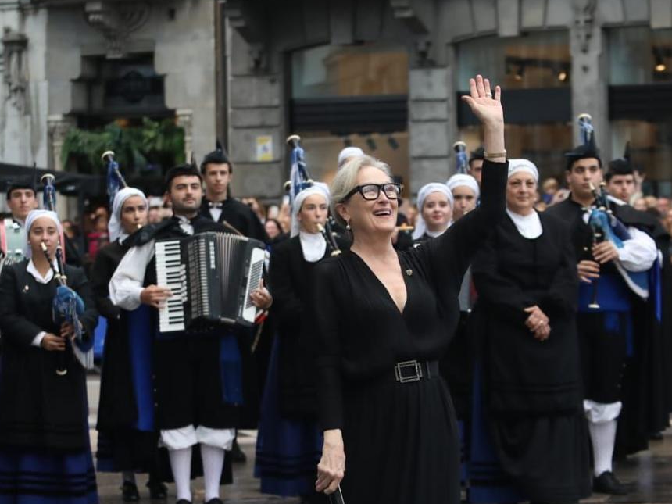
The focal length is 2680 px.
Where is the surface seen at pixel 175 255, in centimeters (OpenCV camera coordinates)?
(-94, 2, 1567)

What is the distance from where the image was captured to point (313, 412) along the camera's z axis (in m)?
15.6

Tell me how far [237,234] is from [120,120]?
2091cm

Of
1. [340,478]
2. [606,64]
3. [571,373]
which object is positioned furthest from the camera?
[606,64]

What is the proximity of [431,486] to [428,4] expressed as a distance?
24.9 metres

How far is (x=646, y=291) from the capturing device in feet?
55.3

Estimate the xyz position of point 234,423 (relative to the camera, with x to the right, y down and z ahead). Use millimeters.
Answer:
(-610, 1028, 16044)

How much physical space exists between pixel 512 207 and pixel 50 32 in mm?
22583

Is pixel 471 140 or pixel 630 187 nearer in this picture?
pixel 630 187

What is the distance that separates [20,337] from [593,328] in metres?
3.55

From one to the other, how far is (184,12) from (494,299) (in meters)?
21.5

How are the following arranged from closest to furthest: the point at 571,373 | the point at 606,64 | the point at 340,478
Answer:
the point at 340,478
the point at 571,373
the point at 606,64

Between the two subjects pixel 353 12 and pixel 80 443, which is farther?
pixel 353 12

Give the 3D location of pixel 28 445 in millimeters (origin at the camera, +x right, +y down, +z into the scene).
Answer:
(-1770, 1111, 15420)

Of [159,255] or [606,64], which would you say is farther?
[606,64]

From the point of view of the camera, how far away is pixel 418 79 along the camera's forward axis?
33.6 metres

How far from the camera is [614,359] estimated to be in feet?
53.5

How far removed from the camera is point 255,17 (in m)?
34.5

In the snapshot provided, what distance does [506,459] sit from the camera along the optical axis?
14.7 meters

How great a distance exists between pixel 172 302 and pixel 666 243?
20.9 feet

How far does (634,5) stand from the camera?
106ft

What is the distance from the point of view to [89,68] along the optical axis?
36817 mm

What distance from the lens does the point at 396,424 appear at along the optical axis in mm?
8910
